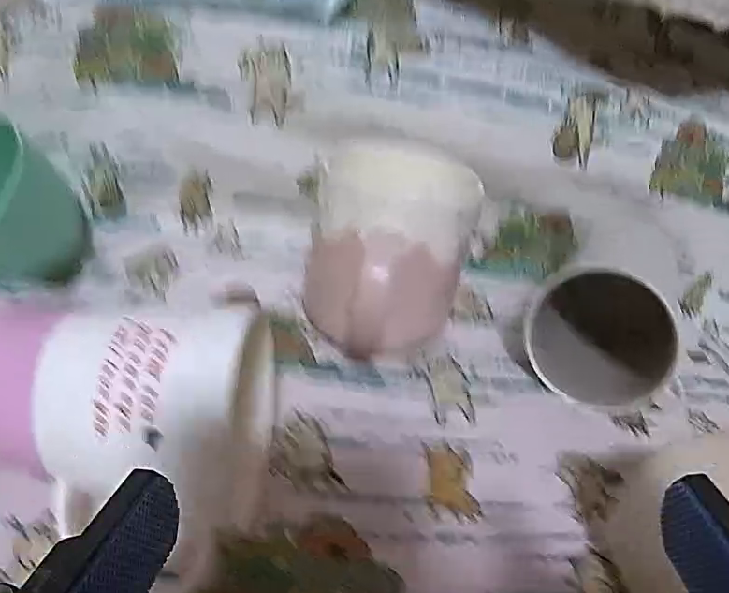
[request] The grey mug at (x=602, y=340) nearer to the lens than the small pink mug at (x=386, y=256)?
[reply] Nope
[request] The point at (x=191, y=343) nearer to the lens than the point at (x=211, y=289)?
[reply] Yep
[request] The point at (x=640, y=394) nearer to the lens than the point at (x=250, y=145)?
[reply] Yep
[request] The point at (x=548, y=502) nearer to the lens than the point at (x=505, y=170)?
[reply] Yep
[request] Give the depth of the point at (x=137, y=363) relative to the camera.
[reply] 6.5 in
[request] The grey mug at (x=602, y=340) is how far from the small pink mug at (x=386, y=256)?
[reply] 5.7 in
[request] Between the point at (x=640, y=394) and the point at (x=505, y=170), how far is it?
[reply] 6.5 in
